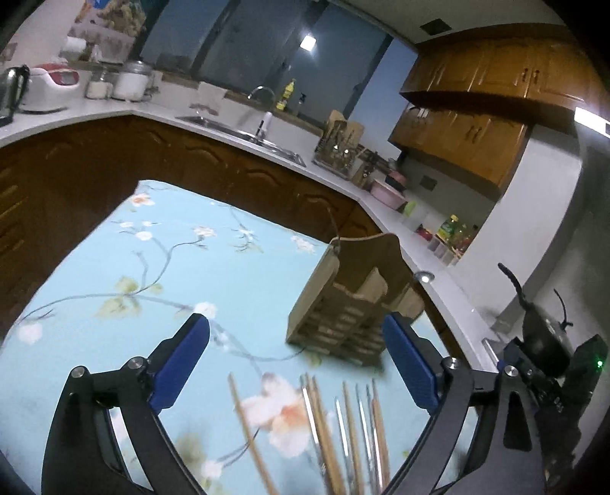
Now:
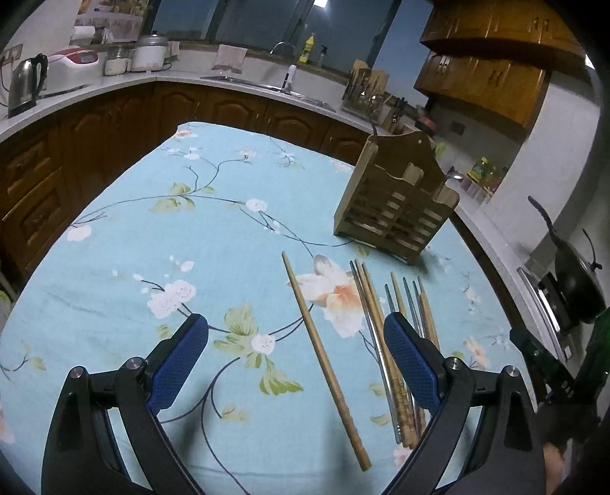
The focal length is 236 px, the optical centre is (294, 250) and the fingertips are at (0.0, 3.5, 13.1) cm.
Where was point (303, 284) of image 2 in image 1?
[249, 408]
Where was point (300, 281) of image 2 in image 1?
[246, 406]
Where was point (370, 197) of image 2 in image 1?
[325, 312]
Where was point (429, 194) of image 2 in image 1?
[390, 308]
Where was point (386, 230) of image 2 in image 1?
[341, 340]
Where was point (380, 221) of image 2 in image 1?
[336, 332]
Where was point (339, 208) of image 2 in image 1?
[293, 314]
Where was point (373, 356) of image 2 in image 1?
[316, 471]
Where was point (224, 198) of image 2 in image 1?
[172, 301]
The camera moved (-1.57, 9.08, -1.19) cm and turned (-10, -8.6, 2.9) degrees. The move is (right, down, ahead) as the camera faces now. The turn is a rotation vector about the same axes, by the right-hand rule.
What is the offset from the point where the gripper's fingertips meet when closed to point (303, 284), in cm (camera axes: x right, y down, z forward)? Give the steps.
In image 1: (249, 408)
Lens distortion: too large to triangulate
Depth by eye ~ 23.7 cm
Right of the camera = (x - centre x) * depth / focal length = (303 - 294) * 23.7 / 236 = 0.9 cm
Down from the camera = (y - centre y) * depth / focal length = (284 - 250) * 23.7 / 236 = 3.4 cm
From the fingertips = (right, down, depth) - fingertips = (0.9, 3.4, 23.7) - (0.0, 3.5, 13.1) = (0.9, -0.1, 10.6) cm
Would the fingertips close on that exact spot? no
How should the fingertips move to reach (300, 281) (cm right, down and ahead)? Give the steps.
In image 1: (246, 406)
Lens distortion: too large to triangulate
Depth by eye ~ 23.8 cm
Right of the camera = (x - centre x) * depth / focal length = (300 - 294) * 23.8 / 236 = 0.6 cm
Down from the camera = (y - centre y) * depth / focal length = (281 - 250) * 23.8 / 236 = 3.1 cm
From the fingertips = (right, down, depth) - fingertips = (0.6, 3.1, 23.8) - (0.0, 3.5, 13.1) = (0.6, -0.4, 10.7) cm
Would the fingertips close on that exact spot? no
